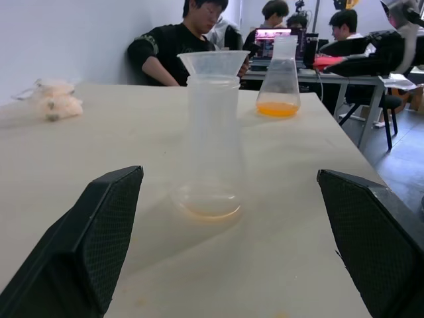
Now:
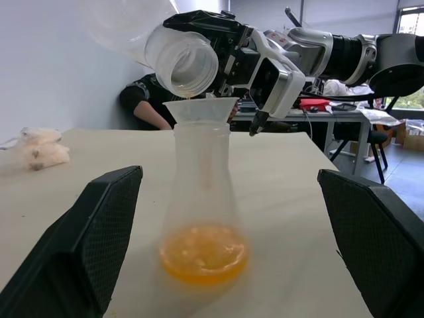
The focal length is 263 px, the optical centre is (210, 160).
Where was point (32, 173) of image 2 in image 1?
[49, 124]
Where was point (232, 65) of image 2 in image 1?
moved
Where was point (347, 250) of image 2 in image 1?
on the gripper
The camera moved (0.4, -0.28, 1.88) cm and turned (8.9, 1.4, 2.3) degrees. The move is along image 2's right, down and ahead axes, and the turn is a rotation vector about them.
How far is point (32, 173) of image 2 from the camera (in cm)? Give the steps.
Same point in image 1: (49, 124)
Lens distortion: small
With the camera's turn undone = (49, 124) rotated by (-8.9, -1.4, -2.3) degrees = (41, 171)
Parallax in x = 41 − 32 = 9 px, too small to triangulate
Depth ≈ 49.5 cm
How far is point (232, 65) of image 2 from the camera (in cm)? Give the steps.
Same point in image 1: it moved, so can't triangulate
Depth ≈ 21.8 cm
